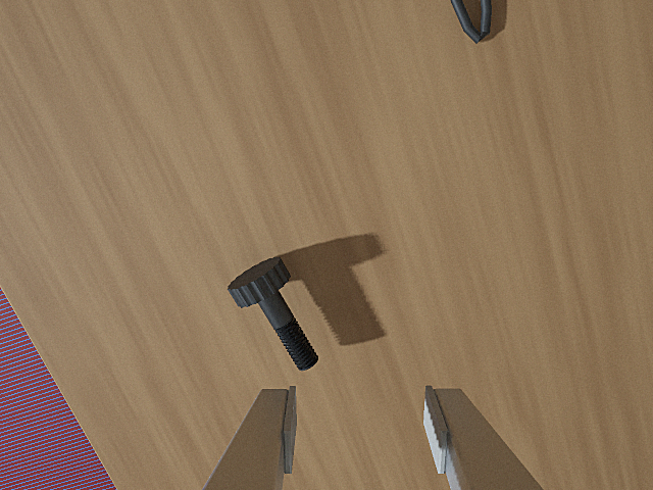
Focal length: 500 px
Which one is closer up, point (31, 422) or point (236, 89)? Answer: point (236, 89)
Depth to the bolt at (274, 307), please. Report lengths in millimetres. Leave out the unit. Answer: 195
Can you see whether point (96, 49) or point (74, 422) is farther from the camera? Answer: point (74, 422)
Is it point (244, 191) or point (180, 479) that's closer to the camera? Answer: point (244, 191)
